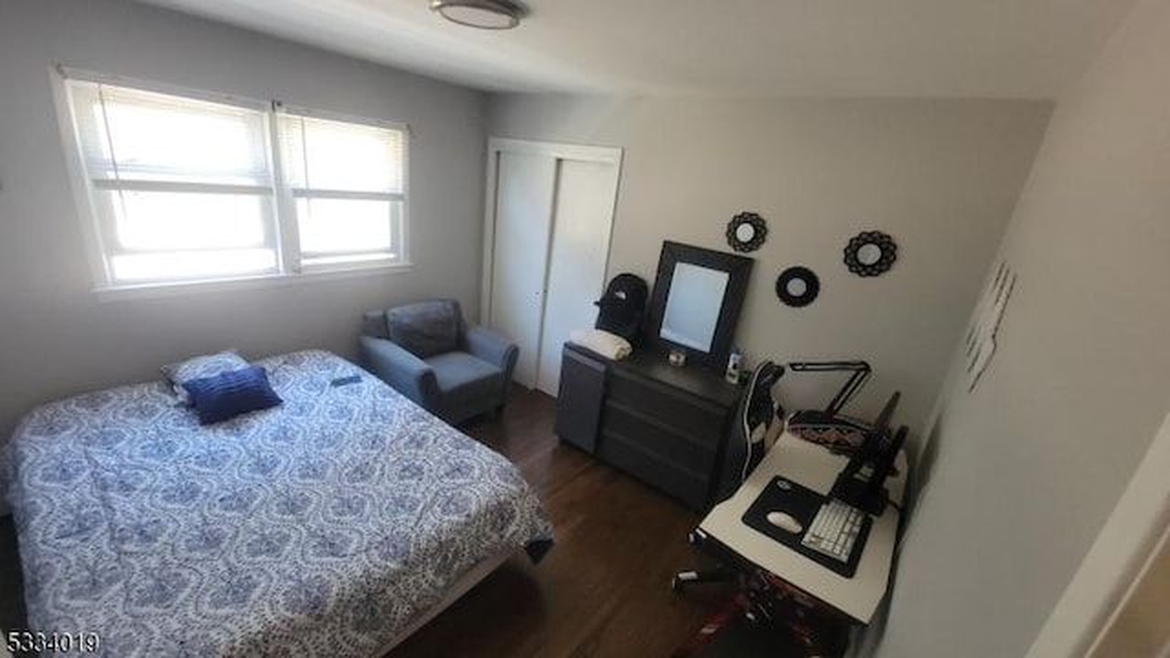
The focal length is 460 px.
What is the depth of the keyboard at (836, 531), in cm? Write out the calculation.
Opposite edges: (844, 503), (823, 554)
Real size: about 19.7 cm
Size in the image = sqrt((844 - 823)^2 + (554 - 503)^2) = 55 px
Distance from the camera = focal length * real size / size in the image = 460 * 19.7 / 55 = 164.8 cm
